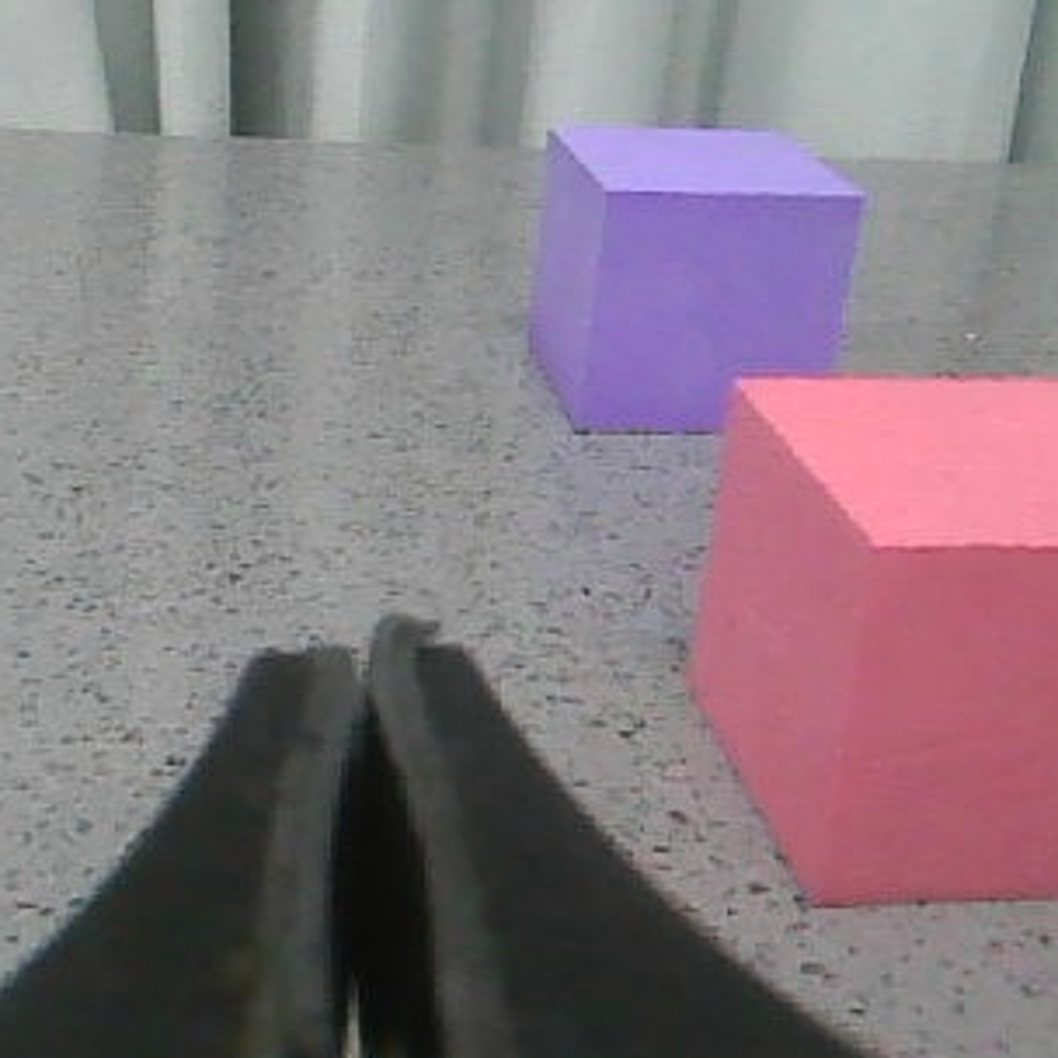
<question>How much is the width of the purple cube at pixel (690, 273)?</question>
<answer>3.2 inches</answer>
<question>From the camera, how far is the purple cube at pixel (690, 273)?</question>
<answer>15.4 inches</answer>
<question>What's the camera depth reading for the pinkish-red cube at pixel (979, 631)?</question>
<answer>9.2 inches</answer>
